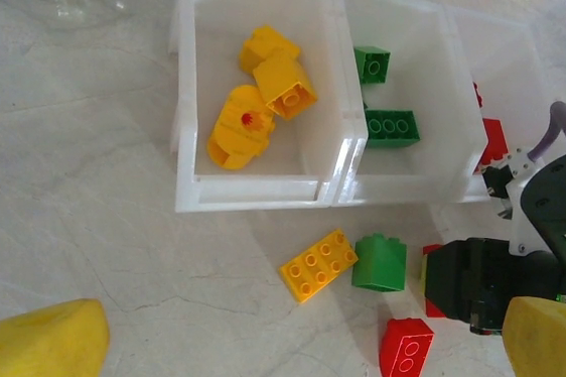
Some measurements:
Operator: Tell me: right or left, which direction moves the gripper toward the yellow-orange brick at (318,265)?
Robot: right
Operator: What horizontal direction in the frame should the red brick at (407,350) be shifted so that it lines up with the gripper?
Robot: left
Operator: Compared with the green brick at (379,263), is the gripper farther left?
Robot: yes
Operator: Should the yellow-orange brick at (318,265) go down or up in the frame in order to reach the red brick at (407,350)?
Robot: down
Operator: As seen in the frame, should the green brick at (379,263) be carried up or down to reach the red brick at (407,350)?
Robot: down
